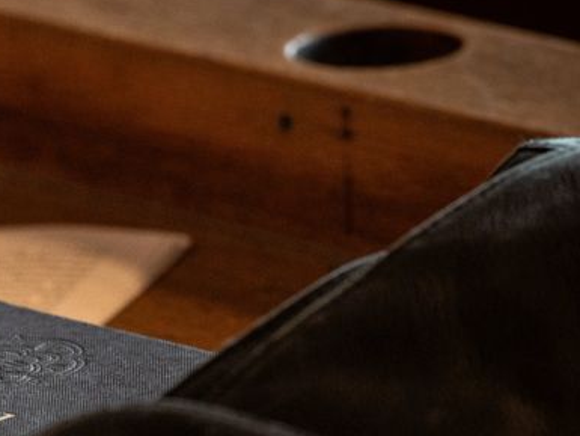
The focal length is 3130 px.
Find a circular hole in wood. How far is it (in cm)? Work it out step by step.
Pixel: (372, 47)
Edge pixels: (285, 50), (464, 42)
Apparent size = √((464 − 285)² + (50 − 42)²) = 179 px
True size ≈ 8.1 cm
Distance = focal length × true size ÷ apparent size = 3130 × 8.1 ÷ 179 = 141.6 cm
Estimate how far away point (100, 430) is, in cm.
97.1
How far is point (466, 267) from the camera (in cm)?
101.5
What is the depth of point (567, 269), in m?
1.012
